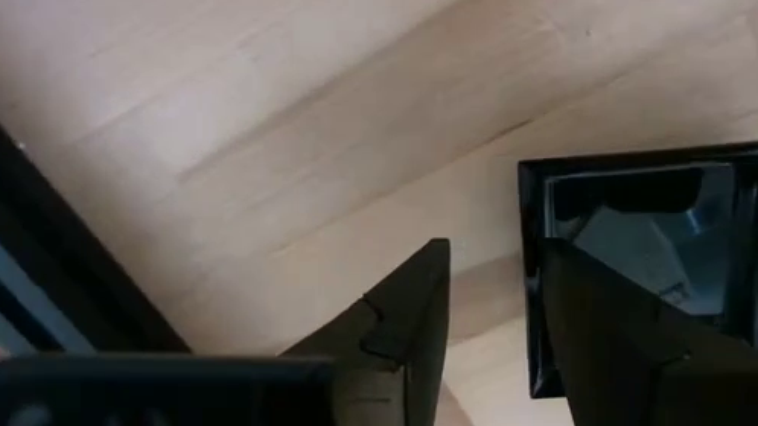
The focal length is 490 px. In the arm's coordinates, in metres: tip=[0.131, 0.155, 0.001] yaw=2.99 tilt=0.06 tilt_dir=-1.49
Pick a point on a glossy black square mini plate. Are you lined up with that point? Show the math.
Glossy black square mini plate: at (691, 216)
Spot straight below the gripper: (492, 237)
Offset right in the image: about 0.044 m
Offset up in the image: about 0.009 m
Image right, in the arm's axes = (cos(yaw), sin(yaw)) = (cos(2.99), sin(2.99)) = (-0.989, 0.151)
Image up, in the arm's axes = (-sin(yaw), cos(yaw)) = (-0.151, -0.989)
Move = offset right * image right + offset up * image up = 0.044 * (-0.989, 0.151) + 0.009 * (-0.151, -0.989) = (-0.045, -0.002) m
New position = tip + move = (0.131, 0.155) + (-0.045, -0.002) = (0.086, 0.153) m
Distance to move = sqrt((-0.045)^2 + (-0.002)^2) = 0.045 m
Lined up (within 0.02 m)? 0.045 >= 0.02, so no
